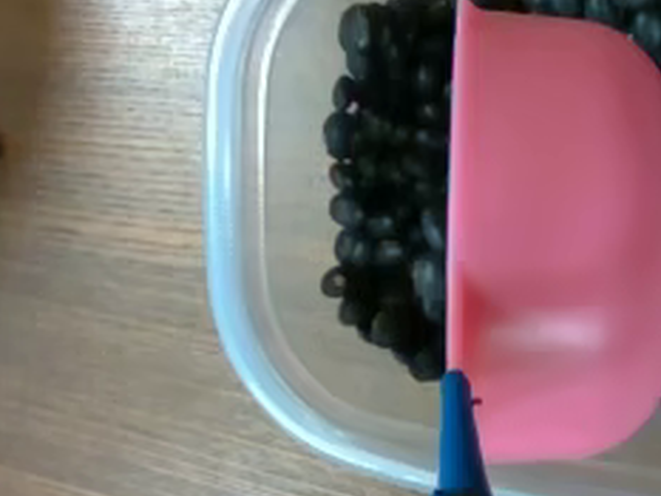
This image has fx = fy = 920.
**Question:** Report the depth value at the surface at (441, 282). Report lengths in centimeters. Roughly is fine.
**Answer:** 20 centimetres.

**Question:** Camera distance of the surface at (617, 80), in centimeters? Roughly is fine.
**Answer:** 13 centimetres.

**Question:** The surface at (219, 420) is how far from the camera, in centimeters? Roughly is fine.
**Answer:** 30 centimetres.

**Question:** I want to know how far the surface at (95, 213) is from the camera. Report lengths in centimeters. Roughly is fine.
**Answer:** 31 centimetres.

